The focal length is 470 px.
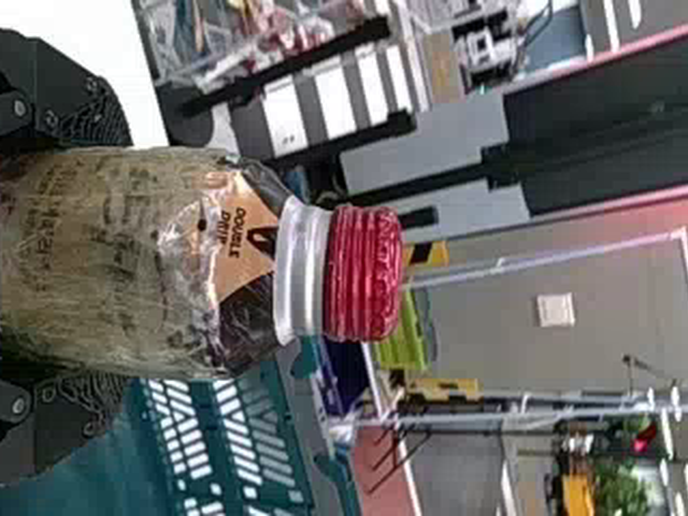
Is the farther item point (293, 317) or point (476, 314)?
point (476, 314)

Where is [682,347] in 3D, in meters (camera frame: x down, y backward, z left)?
(0.324, -1.793, -1.224)

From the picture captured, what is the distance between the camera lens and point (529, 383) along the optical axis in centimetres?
203.4

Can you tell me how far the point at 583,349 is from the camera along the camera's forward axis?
6.304 feet

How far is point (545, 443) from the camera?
435.7 centimetres

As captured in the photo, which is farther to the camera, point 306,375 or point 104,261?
point 306,375

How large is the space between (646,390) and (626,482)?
2.99 m

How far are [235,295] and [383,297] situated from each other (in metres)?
0.04

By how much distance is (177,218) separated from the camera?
0.12 meters

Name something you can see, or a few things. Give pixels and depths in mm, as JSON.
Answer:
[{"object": "bottle", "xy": [115, 259], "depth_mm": 116}]

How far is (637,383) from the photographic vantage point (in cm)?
187.0

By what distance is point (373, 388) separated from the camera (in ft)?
6.36

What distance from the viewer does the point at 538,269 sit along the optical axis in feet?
6.34

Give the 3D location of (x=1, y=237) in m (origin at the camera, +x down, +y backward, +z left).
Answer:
(-0.006, -0.124, 0.098)

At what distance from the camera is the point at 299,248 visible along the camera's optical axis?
12.8 centimetres

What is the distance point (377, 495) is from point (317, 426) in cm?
307.9

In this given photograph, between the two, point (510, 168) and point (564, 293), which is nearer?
point (510, 168)

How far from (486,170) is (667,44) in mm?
472
